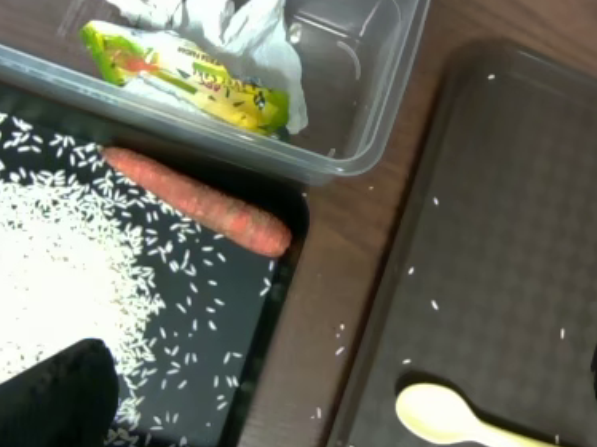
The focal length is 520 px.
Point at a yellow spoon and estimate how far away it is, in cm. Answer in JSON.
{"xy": [434, 412], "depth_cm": 32.7}
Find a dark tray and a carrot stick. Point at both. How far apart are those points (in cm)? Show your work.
Dark tray: pixel (594, 219), depth ~ 38.2 cm
Carrot stick: pixel (254, 229), depth ~ 31.4 cm
Offset in the image plane ~ 23.8 cm
Depth offset = 38.2 - 31.4 = 6.8 cm
Straight-line distance = sqrt(offset in the image plane**2 + depth offset**2) = sqrt(23.8**2 + 6.8**2) = 24.8 cm
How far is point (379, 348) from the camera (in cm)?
33.8
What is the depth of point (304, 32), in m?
0.372
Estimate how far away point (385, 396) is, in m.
0.333
